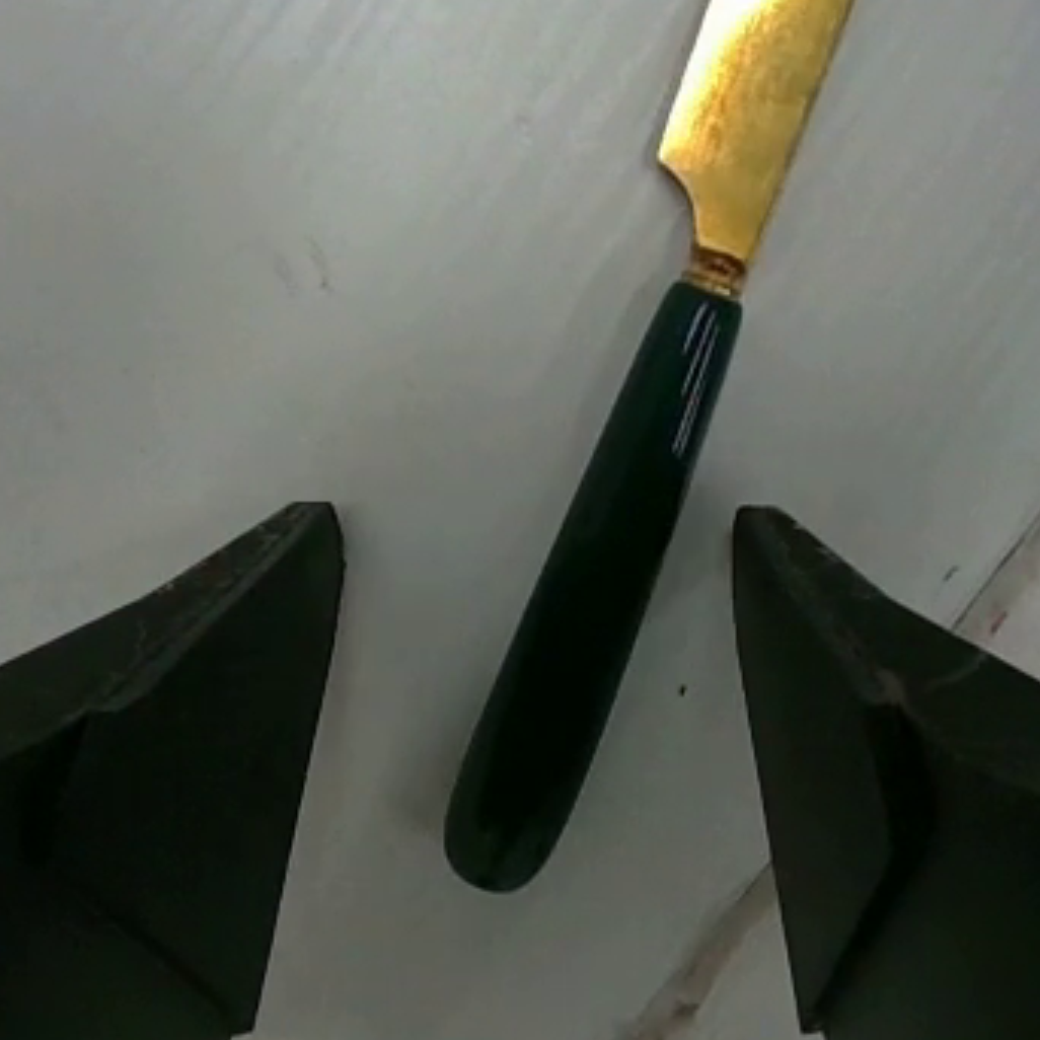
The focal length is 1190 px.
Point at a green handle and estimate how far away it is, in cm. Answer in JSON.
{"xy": [545, 713], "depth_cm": 15.0}
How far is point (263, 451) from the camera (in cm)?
15.2
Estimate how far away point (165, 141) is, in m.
0.15
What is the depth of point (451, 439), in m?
0.15
